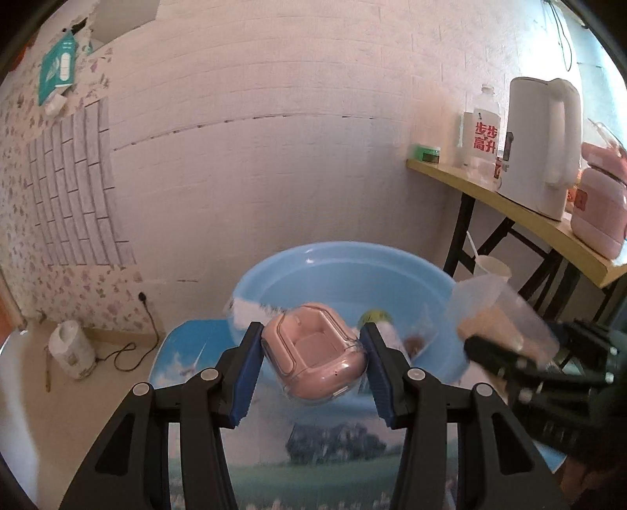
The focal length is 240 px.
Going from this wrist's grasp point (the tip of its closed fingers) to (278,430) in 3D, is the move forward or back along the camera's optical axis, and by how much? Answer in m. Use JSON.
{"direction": "forward", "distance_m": 0.069}

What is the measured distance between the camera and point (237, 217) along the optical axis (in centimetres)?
65.3

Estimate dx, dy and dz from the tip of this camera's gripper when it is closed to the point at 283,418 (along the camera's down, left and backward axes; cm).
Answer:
(12.2, 3.0, -8.1)

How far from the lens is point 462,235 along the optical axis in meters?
0.615

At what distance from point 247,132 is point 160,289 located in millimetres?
616

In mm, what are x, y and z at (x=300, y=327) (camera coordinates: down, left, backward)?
(28, 6, -108)

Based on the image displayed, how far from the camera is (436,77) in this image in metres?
0.469

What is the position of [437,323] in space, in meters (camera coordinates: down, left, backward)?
(0.067, -0.147, -0.252)

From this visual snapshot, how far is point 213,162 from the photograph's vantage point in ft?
1.849

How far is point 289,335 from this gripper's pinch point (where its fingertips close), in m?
0.029

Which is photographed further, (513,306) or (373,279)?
(373,279)

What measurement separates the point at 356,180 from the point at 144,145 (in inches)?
24.57

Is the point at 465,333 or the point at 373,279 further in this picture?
the point at 373,279

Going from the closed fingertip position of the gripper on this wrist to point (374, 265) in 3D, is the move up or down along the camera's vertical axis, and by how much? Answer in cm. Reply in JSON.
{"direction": "up", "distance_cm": 3.6}

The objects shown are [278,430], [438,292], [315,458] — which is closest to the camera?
[315,458]

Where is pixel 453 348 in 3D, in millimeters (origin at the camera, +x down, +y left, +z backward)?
(79, -133, -192)

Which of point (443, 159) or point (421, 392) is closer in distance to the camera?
point (421, 392)

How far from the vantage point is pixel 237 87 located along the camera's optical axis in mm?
465

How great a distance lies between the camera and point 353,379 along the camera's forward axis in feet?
0.302

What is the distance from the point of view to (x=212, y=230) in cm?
66.3

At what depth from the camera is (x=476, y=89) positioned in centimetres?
47.7

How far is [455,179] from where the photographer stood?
404 millimetres

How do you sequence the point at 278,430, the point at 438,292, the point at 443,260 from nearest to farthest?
the point at 278,430, the point at 438,292, the point at 443,260

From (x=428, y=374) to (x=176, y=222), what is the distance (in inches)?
29.17

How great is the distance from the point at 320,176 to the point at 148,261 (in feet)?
2.071

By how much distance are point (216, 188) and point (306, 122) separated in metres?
0.299

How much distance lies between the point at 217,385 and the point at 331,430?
0.611 feet
